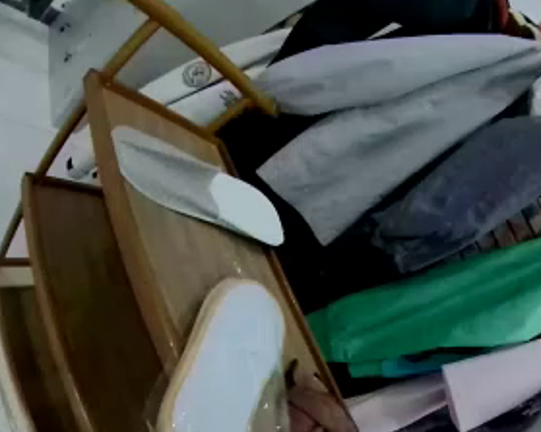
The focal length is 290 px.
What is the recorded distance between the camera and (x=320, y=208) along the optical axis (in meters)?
0.627

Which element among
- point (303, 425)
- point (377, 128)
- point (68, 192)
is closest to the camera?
point (303, 425)

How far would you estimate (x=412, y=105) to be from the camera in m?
0.542

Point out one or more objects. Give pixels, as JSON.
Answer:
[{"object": "low wooden cart", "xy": [132, 272]}]

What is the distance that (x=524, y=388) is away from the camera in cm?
28.4

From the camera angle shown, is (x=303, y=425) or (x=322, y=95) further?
(x=322, y=95)

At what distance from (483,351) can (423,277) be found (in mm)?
157

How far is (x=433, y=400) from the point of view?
0.407 meters

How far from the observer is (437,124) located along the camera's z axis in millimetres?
537

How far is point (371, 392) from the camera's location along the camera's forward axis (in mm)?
501

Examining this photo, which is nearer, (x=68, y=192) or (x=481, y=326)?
(x=481, y=326)

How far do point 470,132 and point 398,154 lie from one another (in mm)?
153

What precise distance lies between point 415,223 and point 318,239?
25.0cm

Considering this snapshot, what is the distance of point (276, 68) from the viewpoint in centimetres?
58.9

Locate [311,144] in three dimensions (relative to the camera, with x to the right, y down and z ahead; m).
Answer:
(0.080, -0.148, 0.613)

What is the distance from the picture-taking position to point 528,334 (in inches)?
12.23

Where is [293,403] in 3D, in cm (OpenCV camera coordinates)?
(2.6, 25.1, 33.6)

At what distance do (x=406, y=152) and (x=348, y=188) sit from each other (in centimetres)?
13.9
